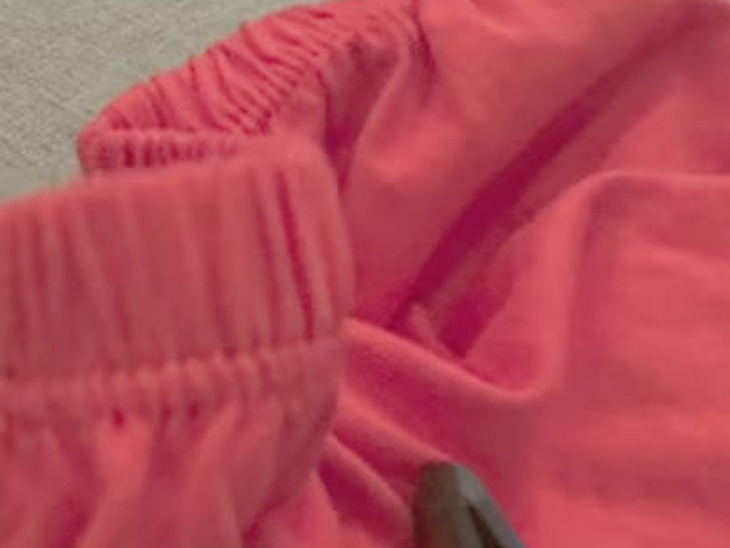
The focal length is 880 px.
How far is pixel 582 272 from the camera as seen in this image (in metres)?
0.125

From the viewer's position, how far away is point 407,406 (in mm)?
112

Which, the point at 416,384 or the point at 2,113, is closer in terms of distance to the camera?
the point at 416,384

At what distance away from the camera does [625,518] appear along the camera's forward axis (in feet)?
0.360

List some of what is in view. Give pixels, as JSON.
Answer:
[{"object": "elastic waistband", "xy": [152, 245]}]

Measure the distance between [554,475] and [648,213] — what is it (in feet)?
0.128

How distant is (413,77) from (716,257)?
1.85 inches

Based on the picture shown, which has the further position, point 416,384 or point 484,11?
point 484,11

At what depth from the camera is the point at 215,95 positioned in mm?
121

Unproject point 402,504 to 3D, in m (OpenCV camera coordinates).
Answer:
(0.005, 0.027, 0.103)

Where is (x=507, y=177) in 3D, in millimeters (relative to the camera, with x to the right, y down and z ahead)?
(19, -13, 131)

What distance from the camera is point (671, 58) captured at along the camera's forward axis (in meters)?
0.141

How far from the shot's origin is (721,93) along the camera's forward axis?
5.55 inches

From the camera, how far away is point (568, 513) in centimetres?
11.0

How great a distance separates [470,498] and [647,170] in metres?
0.057

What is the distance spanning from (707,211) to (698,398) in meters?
0.026

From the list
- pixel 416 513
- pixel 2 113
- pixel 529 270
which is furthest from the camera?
pixel 2 113

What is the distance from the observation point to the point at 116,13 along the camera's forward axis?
0.754 ft
